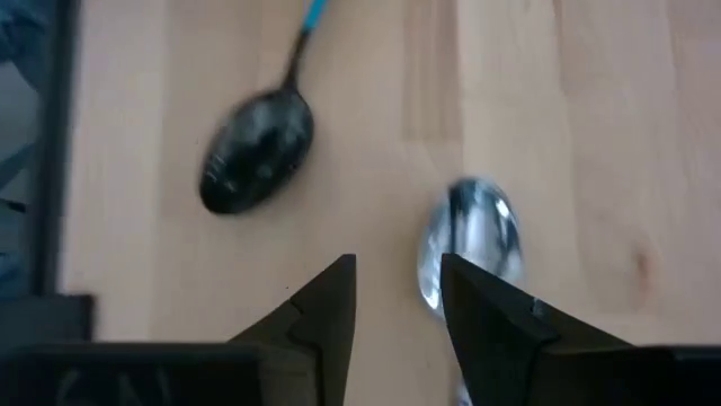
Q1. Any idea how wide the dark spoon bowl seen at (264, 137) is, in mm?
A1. Something like 35 millimeters.

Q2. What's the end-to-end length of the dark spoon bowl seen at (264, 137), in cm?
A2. close to 5.6 centimeters

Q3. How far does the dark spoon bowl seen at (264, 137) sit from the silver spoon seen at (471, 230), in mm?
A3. Estimated: 87 millimeters.

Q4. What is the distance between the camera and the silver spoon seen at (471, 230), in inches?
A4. About 5.4 inches.

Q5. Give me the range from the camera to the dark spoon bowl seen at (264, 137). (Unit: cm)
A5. Maybe 14.3 centimeters.

